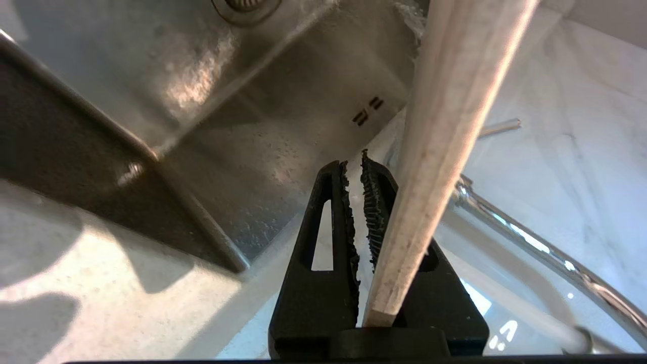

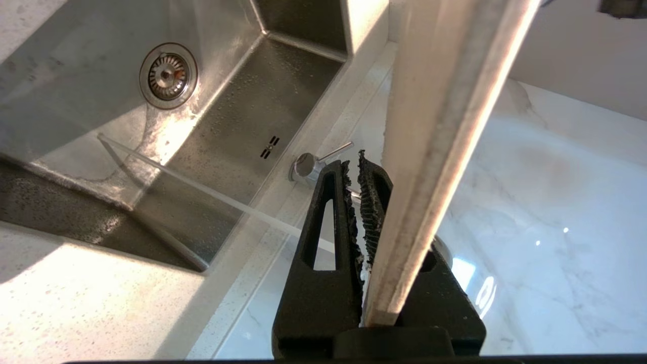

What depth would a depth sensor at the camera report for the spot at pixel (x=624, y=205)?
22.7 inches.
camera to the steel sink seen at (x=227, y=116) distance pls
25.9 inches.
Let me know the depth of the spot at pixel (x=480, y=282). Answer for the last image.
22.4 inches.
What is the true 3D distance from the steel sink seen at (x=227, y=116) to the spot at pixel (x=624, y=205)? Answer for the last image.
30.1 inches.
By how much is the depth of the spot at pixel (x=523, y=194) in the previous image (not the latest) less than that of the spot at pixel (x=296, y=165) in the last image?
6.8 inches.
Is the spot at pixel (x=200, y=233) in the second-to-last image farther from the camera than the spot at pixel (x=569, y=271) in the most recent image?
No.
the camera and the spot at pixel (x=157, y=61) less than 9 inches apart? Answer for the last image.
No.
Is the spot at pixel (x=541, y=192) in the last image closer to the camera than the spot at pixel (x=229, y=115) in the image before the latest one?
No.
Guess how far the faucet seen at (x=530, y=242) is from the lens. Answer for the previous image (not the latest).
14.1 inches.
